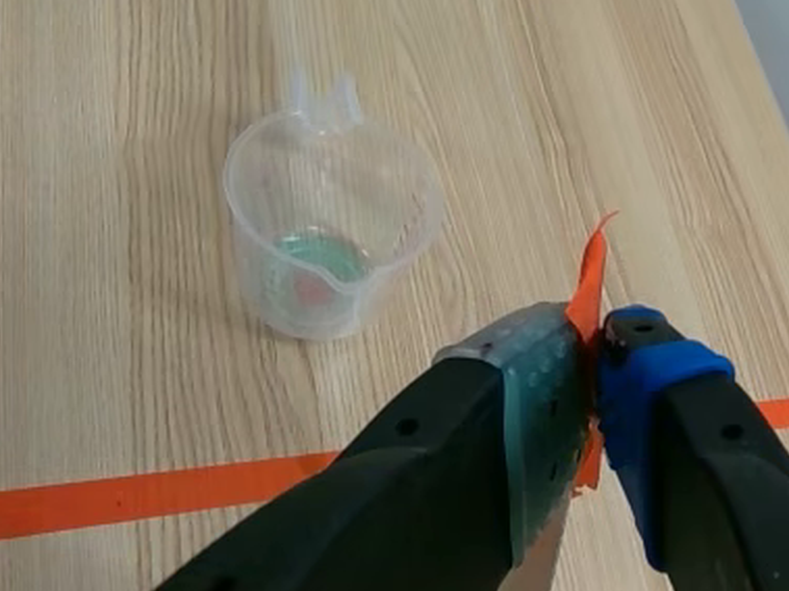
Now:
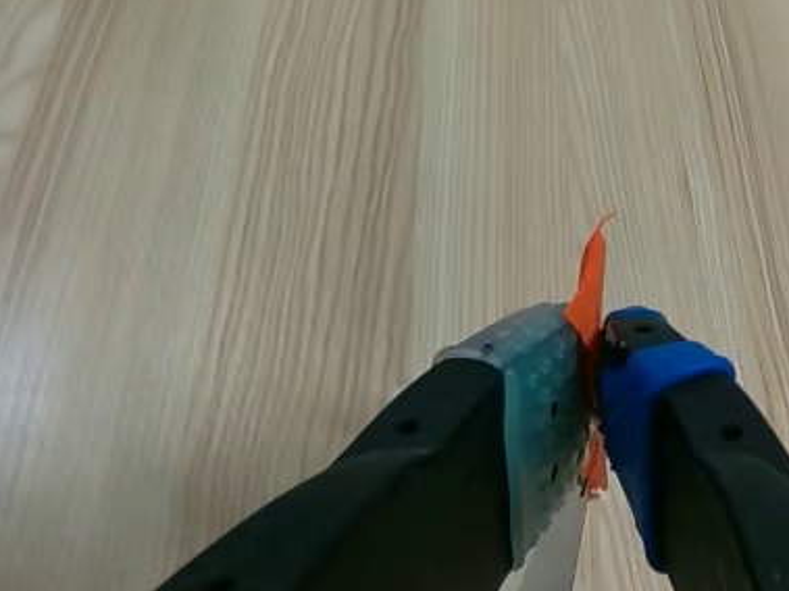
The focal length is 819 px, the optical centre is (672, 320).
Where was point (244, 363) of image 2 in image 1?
[152, 81]
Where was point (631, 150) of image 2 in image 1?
out of view
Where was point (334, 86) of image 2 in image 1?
out of view
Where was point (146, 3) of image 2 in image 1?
out of view
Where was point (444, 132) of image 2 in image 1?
out of view
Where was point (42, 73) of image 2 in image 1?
out of view
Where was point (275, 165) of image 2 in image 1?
out of view
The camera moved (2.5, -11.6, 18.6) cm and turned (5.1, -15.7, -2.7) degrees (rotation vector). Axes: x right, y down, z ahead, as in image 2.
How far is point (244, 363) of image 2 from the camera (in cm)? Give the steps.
Match in image 1: (152, 81)
Lens distortion: too large to triangulate
Depth ≈ 32.7 cm
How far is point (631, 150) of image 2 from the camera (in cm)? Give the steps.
Match in image 1: out of view, so can't triangulate
Depth ≈ 43.9 cm
